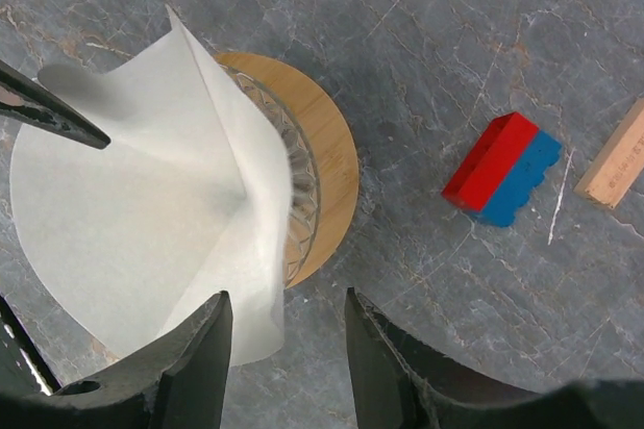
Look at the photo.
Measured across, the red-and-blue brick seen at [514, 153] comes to 5 cm.
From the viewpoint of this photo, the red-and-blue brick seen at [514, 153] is 28 cm away.
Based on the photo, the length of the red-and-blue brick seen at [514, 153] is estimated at 7 cm.
